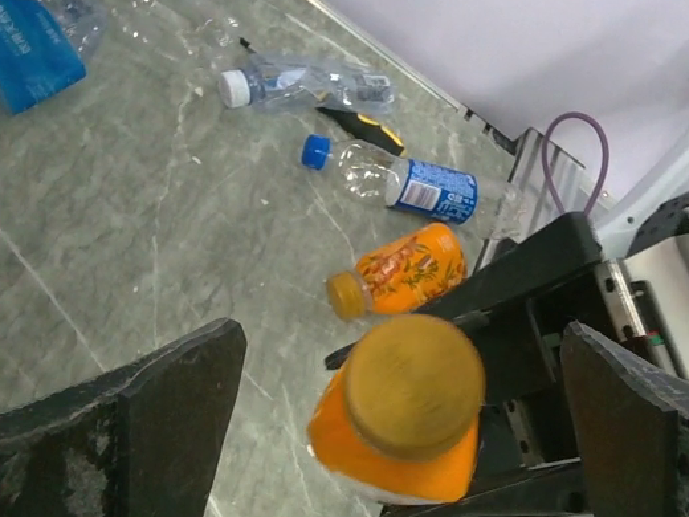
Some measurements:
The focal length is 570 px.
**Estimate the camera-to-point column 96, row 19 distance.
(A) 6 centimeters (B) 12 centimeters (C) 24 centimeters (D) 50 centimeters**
D

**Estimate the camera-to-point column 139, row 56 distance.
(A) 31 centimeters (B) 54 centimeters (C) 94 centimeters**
B

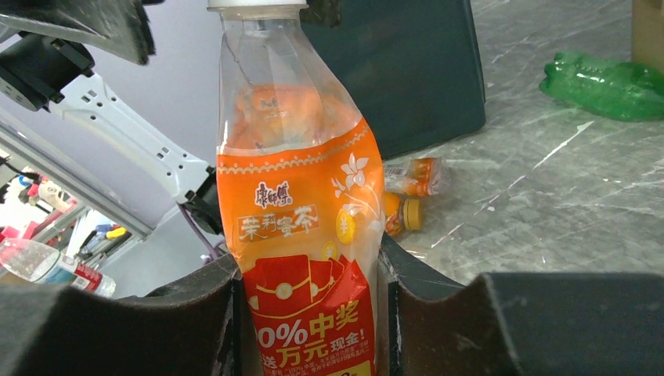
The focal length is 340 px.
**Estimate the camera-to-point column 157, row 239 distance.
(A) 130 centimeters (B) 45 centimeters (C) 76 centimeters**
C

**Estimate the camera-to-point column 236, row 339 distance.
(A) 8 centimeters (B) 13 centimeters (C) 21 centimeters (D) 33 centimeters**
A

